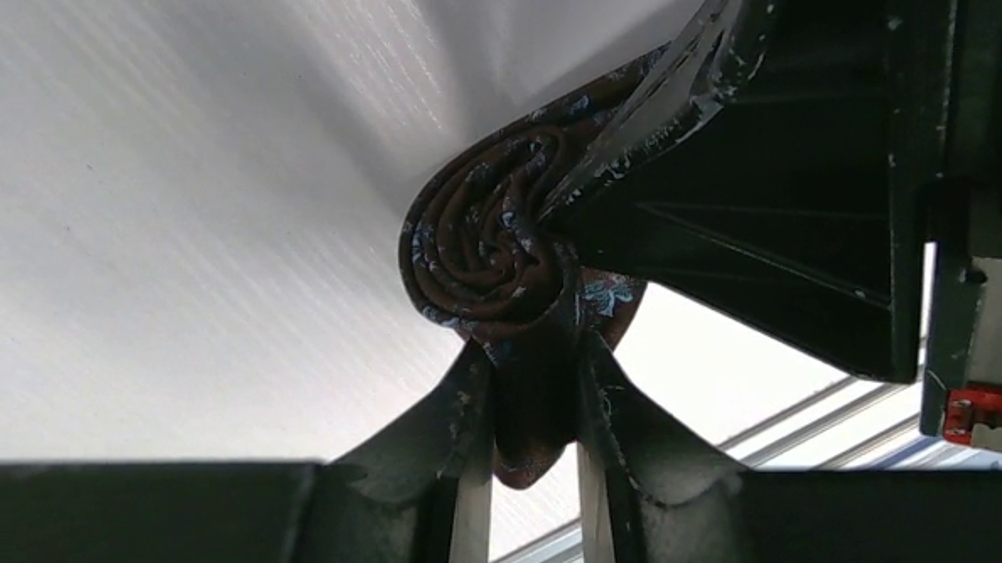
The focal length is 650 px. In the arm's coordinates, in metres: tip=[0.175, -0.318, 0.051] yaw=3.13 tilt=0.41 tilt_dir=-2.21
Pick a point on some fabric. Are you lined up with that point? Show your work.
Fabric: at (490, 273)
Going straight down, the gripper lands at: (529, 343)
Gap right in the image ≈ -0.008 m
Gap up in the image ≈ 0.022 m
Image right, in the arm's axes = (cos(yaw), sin(yaw)) = (cos(3.13), sin(3.13)) = (-1.000, 0.012)
Image up, in the arm's axes = (-sin(yaw), cos(yaw)) = (-0.012, -1.000)
Move = gap right × image right + gap up × image up = -0.008 × (-1.000, 0.012) + 0.022 × (-0.012, -1.000) = (0.008, -0.022) m
New position = tip + move = (0.175, -0.318) + (0.008, -0.022) = (0.183, -0.340) m
Distance to move = √(0.008² + (-0.022)²) = 0.023 m
Lined up (within 0.02 m)? 0.023 ≥ 0.02, so no
